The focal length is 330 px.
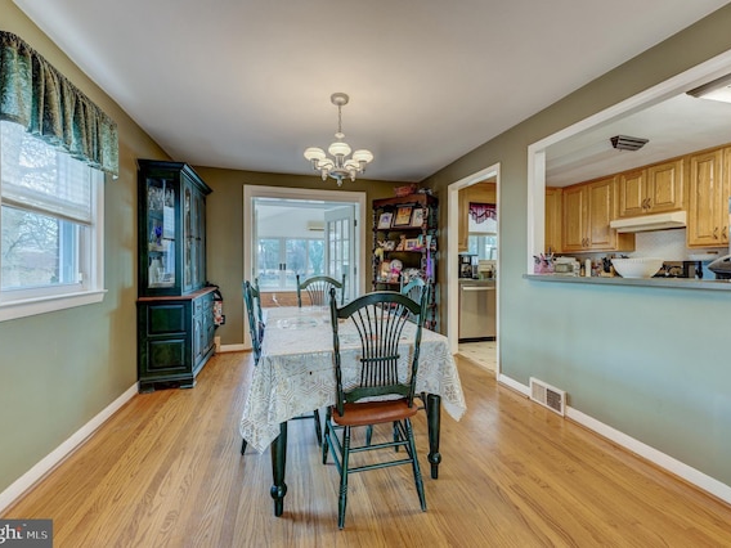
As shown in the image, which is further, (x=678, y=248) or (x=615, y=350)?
(x=678, y=248)

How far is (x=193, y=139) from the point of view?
3541 mm

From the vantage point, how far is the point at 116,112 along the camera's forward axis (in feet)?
9.14

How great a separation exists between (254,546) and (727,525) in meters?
2.08

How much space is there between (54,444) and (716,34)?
4229 mm

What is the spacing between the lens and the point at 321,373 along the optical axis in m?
1.61

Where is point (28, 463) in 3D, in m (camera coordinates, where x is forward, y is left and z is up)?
(1.80, 1.75, -0.99)

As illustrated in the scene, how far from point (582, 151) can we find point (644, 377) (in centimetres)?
234

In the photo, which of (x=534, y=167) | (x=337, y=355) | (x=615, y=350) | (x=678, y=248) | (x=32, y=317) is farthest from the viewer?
(x=678, y=248)

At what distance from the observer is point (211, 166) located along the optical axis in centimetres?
453

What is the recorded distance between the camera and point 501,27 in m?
1.79

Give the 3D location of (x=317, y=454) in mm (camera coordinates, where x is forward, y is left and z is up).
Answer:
(2093, 296, -1126)

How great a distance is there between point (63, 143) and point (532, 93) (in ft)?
9.96

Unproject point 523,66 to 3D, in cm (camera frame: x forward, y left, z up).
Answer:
(214, -103, 135)

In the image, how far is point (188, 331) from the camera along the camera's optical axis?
10.7 ft

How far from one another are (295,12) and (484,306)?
4.26 metres

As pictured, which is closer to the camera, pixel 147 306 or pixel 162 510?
pixel 162 510

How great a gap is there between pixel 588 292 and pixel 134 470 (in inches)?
123

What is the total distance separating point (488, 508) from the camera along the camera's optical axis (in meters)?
1.58

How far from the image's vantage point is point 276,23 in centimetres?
181

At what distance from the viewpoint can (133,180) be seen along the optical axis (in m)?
3.08

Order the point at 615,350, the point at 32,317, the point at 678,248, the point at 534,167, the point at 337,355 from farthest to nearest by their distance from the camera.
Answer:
the point at 678,248
the point at 534,167
the point at 615,350
the point at 32,317
the point at 337,355

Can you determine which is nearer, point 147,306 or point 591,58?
point 591,58
